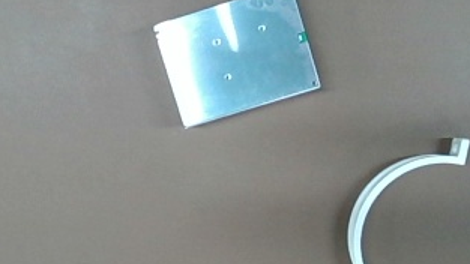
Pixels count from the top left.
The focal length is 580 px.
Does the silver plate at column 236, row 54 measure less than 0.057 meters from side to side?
No
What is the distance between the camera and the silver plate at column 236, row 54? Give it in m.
0.528 meters
